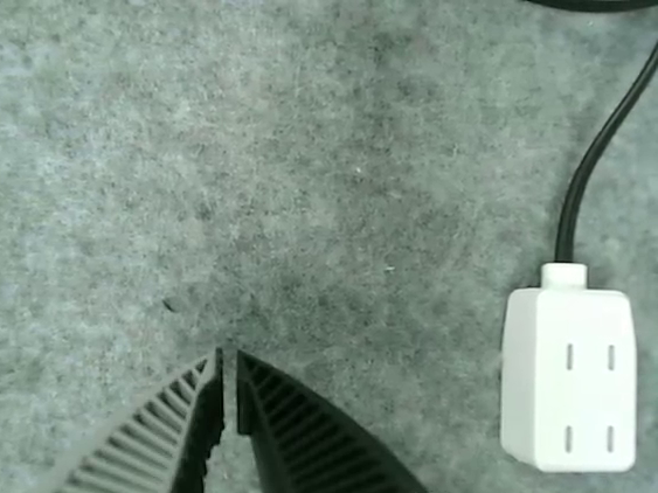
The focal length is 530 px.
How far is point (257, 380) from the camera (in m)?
0.119
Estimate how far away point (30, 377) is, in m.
0.139
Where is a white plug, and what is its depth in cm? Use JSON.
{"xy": [568, 339], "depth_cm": 14.1}
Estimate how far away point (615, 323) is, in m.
0.143
